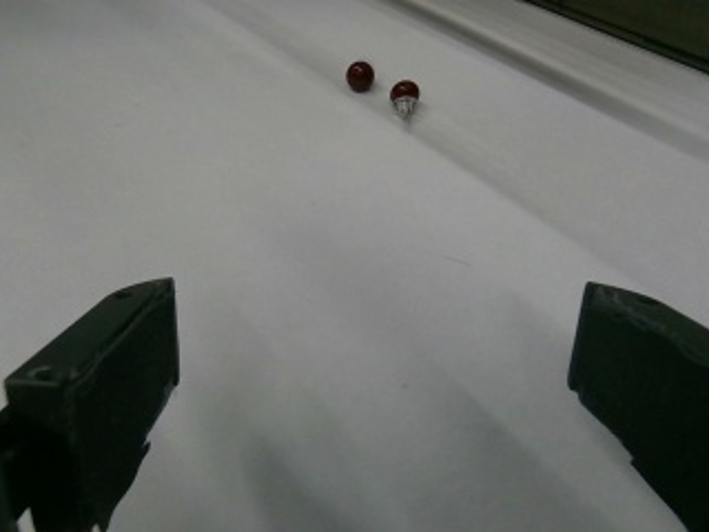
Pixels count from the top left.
Which of the spot at [382, 85] and the spot at [209, 174] is the camera farther from?
=> The spot at [382, 85]
Which of the spot at [333, 510] and the spot at [98, 311] is the camera farther from?
=> The spot at [333, 510]
Which of the spot at [548, 384] and the spot at [16, 502] is the camera farther from?
=> The spot at [548, 384]
